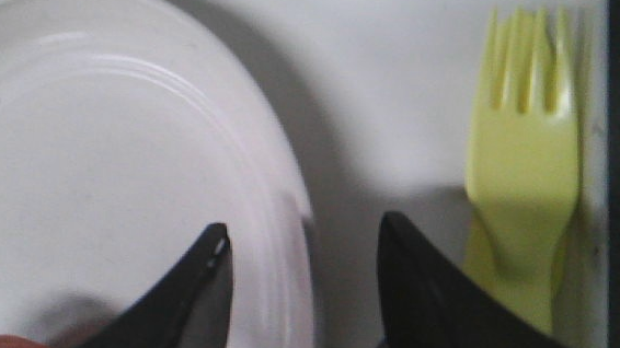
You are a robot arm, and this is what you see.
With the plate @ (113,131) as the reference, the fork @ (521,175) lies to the right in the picture.
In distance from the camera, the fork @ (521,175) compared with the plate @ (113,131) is closer.
